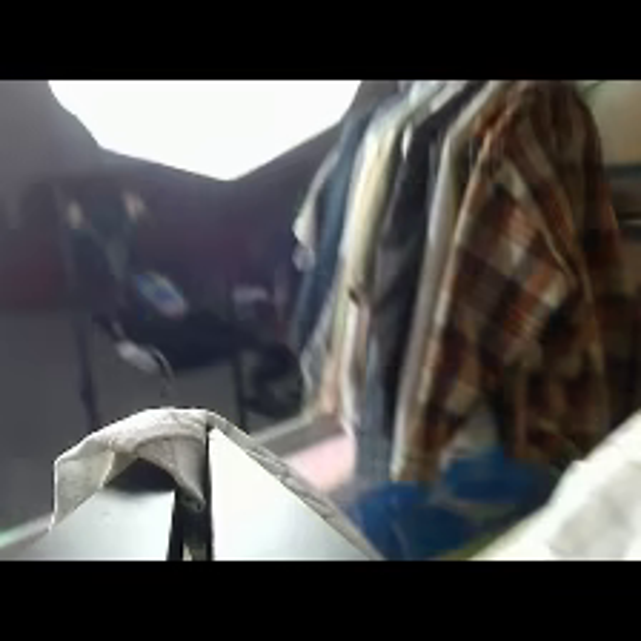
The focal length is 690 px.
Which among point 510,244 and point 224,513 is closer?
point 224,513

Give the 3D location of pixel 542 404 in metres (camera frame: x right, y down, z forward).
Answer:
(0.432, 0.126, 1.204)

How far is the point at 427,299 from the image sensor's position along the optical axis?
1083 mm

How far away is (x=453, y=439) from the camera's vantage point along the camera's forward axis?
113.7 centimetres

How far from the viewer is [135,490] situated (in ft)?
0.402

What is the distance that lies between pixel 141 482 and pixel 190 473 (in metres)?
0.011

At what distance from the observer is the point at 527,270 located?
3.584 feet

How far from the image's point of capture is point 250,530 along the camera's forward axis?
108 millimetres

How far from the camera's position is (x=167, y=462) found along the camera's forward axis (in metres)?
0.135

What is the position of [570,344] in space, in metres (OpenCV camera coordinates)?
(0.472, 0.020, 1.179)

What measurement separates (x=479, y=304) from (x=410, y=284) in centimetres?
11.4

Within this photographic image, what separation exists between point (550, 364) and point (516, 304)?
0.162 meters

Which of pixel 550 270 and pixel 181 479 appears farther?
pixel 550 270

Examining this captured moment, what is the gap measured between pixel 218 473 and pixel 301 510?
0.023 meters

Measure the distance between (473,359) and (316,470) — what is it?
0.389 m

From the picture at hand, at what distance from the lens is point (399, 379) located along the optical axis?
114.7 centimetres

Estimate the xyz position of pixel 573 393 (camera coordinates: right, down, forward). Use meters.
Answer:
(0.490, 0.107, 1.212)

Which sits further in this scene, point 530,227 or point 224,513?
point 530,227

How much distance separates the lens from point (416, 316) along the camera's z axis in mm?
1108

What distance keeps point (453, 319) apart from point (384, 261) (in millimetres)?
154

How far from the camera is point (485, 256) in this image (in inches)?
42.23
